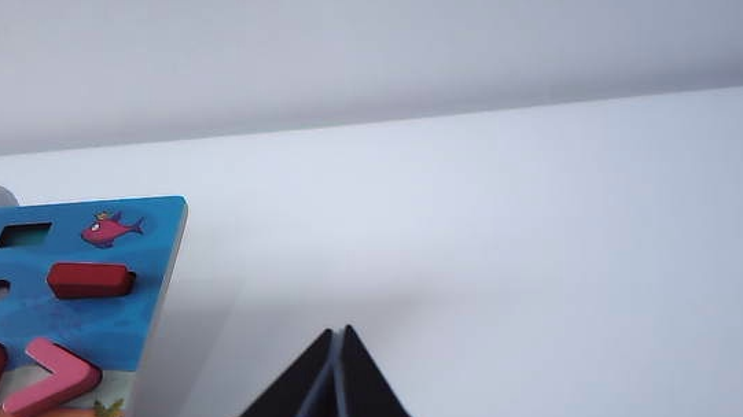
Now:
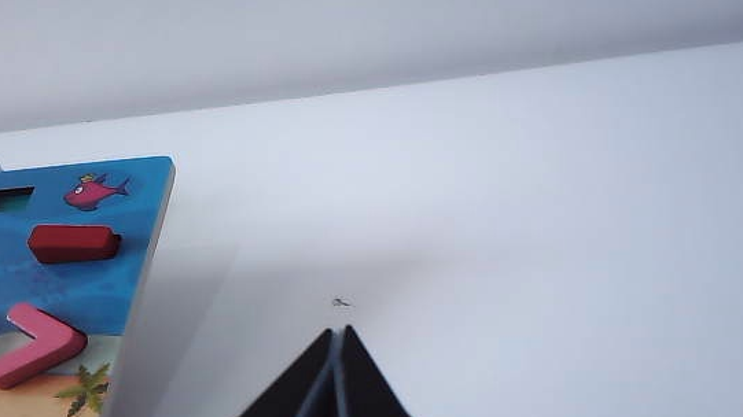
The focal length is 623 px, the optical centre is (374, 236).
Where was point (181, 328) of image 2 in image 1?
[189, 361]
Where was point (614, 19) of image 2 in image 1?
[609, 62]
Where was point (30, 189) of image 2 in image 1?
[48, 225]
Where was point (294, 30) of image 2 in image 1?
[300, 66]
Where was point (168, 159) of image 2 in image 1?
[181, 199]
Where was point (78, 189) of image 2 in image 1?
[95, 227]
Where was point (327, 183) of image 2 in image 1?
[331, 217]
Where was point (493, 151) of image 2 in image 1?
[492, 190]
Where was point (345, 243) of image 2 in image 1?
[348, 279]
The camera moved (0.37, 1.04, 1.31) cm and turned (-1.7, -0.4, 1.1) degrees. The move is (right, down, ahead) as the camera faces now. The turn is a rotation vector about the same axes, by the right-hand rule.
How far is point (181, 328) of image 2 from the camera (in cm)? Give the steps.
Same point in image 1: (189, 361)
Lens distortion: small
With the camera's turn undone = (189, 361) rotated by (1.7, 0.4, -1.1) degrees = (197, 345)
Parallax in y = 345 - 328 = 17 px
Pixels from centre = 345 - 236 = 109 px
Depth = (focal length * move down - pixels from centre * move ahead) / parallax = (623 * 1.04 - 109 * 1.31) / 17 = (647.92 - 142.79) / 17 = 505.13 / 17 = 29.7 cm
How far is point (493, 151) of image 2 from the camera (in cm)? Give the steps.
Same point in image 1: (492, 190)
Lens distortion: small
With the camera's turn undone = (492, 190) rotated by (1.7, 0.4, -1.1) degrees = (496, 169)
Parallax in y = 169 - 151 = 18 px
Pixels from centre = 169 - 236 = -67 px
Depth = (focal length * move down - pixels from centre * move ahead) / parallax = (623 * 1.04 - (-67) * 1.31) / 18 = (647.92 - (-87.77)) / 18 = 735.69 / 18 = 40.9 cm
